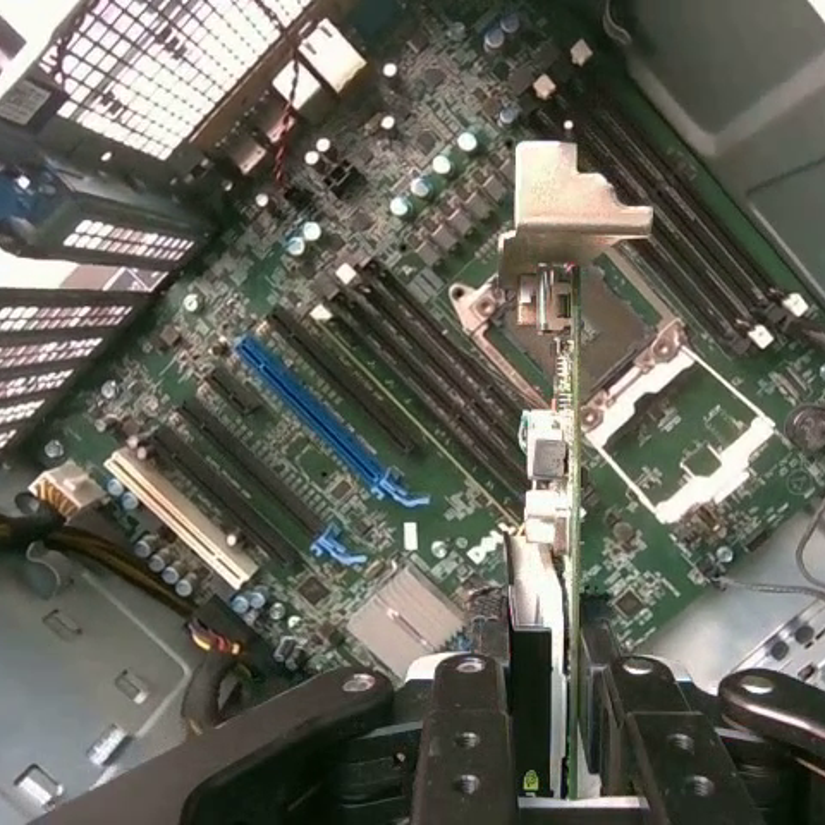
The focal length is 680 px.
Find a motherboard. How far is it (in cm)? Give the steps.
Position in the image: (301, 437)
Edge pixels: (252, 172), (664, 625)
Size in pixels = √((664 − 252)² + (625 − 172)²) = 612 px
True size ≈ 29.1 cm
Depth = focal length × true size ÷ size in pixels = 680 × 29.1 ÷ 612 = 32.3 cm
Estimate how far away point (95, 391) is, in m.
0.321
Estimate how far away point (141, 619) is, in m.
0.315
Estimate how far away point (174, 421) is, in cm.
32.3
